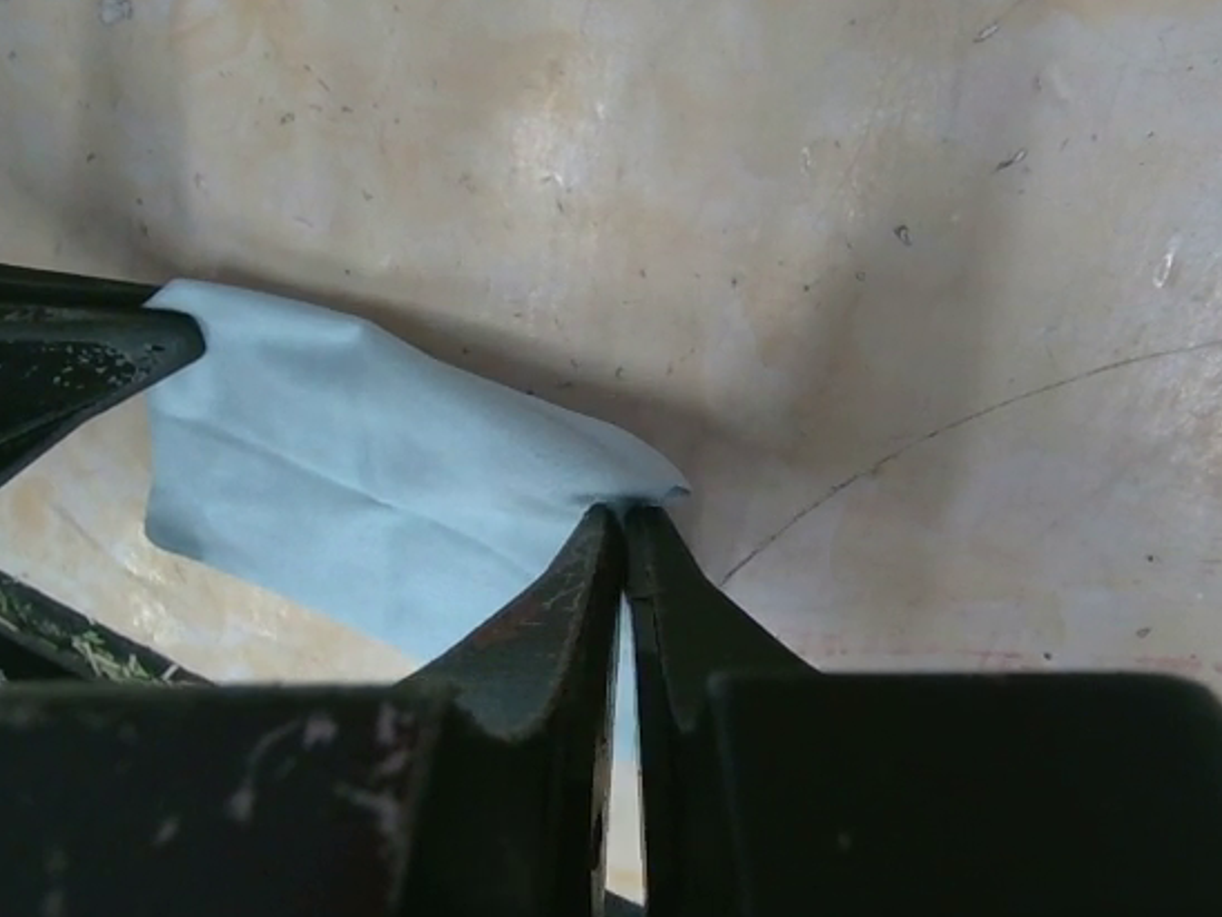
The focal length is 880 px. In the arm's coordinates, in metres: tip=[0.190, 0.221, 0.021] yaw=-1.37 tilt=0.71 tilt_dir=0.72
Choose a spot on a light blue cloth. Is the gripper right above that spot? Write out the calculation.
Light blue cloth: at (342, 471)
Where the gripper would land: (658, 495)
Error right in the image: about -0.069 m
Error up in the image: about -0.004 m
Image right, in the arm's axes = (cos(yaw), sin(yaw)) = (cos(-1.37), sin(-1.37)) = (0.199, -0.980)
Image up, in the arm's axes = (-sin(yaw), cos(yaw)) = (0.980, 0.199)
Move = error right * image right + error up * image up = -0.069 * (0.199, -0.980) + (-0.004) * (0.980, 0.199) = (-0.018, 0.067) m
New position = tip + move = (0.190, 0.221) + (-0.018, 0.067) = (0.172, 0.288) m
Length of the move = sqrt((-0.018)^2 + 0.067^2) = 0.069 m
Lined up (within 0.02 m)? 0.069 >= 0.02, so no
